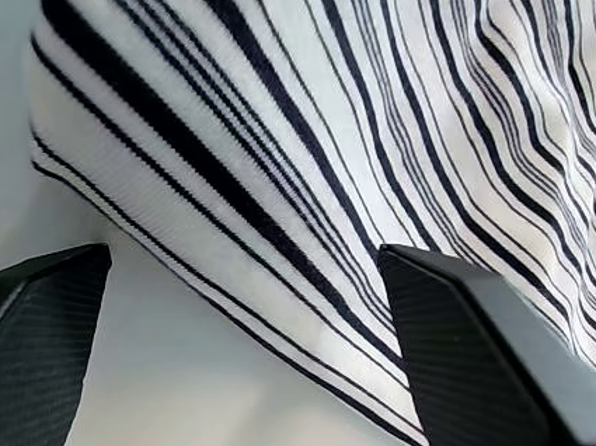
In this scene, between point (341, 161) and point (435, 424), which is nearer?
point (435, 424)

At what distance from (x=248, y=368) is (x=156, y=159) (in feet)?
0.204

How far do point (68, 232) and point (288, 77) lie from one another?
0.173 feet

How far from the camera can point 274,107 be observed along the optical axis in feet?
0.268

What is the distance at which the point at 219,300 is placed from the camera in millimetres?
99

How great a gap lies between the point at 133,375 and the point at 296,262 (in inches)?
1.80

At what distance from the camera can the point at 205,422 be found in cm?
10.9

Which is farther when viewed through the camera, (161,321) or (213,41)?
(161,321)

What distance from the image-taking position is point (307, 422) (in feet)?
0.422

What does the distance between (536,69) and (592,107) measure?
0.163 ft

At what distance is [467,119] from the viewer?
14.5 centimetres

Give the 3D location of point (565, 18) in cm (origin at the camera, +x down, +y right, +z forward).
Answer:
(-7.1, 9.3, 16.1)

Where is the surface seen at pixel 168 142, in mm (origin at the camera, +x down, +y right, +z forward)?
(-15, -23, 75)

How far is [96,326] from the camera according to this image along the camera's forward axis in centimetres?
8.5

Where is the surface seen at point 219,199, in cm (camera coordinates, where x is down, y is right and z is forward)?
(-0.5, -1.6, 8.4)

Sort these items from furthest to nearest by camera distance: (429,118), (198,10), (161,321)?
(429,118) → (161,321) → (198,10)

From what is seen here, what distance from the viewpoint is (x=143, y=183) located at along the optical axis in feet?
0.261

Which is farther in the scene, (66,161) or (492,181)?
(492,181)

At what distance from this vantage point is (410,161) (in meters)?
0.132

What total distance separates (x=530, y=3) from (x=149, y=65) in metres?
0.135

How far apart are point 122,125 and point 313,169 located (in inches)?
1.62

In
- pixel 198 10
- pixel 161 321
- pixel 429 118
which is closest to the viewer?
pixel 198 10

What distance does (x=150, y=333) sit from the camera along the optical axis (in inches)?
3.67
